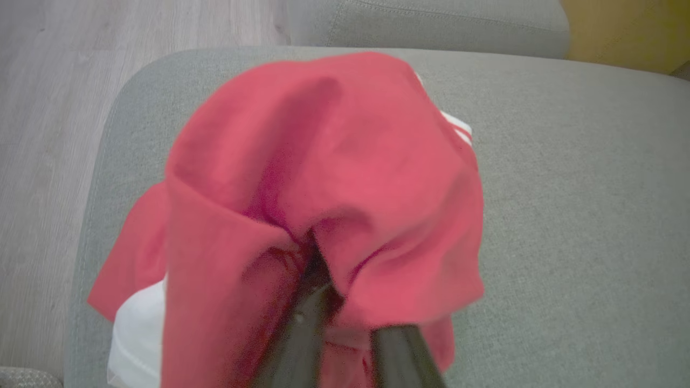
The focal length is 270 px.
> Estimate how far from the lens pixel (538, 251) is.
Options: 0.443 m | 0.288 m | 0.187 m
0.288 m
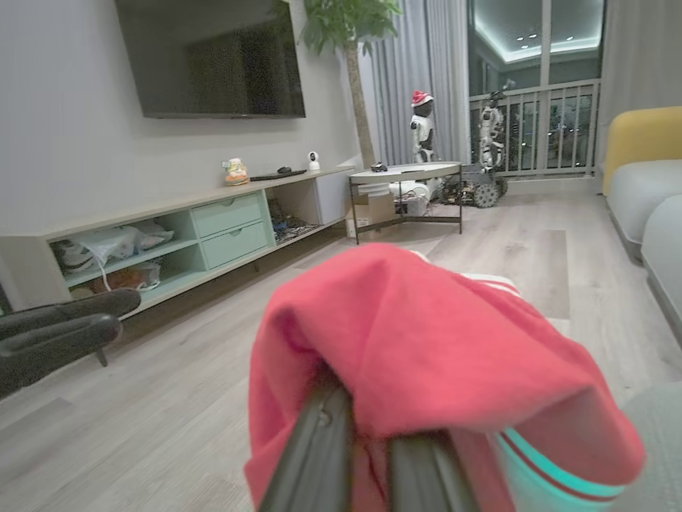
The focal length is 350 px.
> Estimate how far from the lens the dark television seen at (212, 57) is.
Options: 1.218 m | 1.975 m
1.975 m
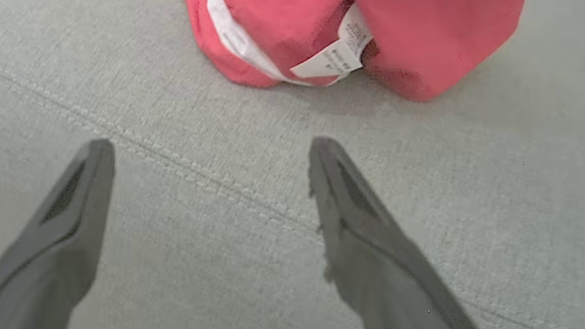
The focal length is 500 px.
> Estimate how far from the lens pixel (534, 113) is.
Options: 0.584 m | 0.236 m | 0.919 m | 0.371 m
0.371 m
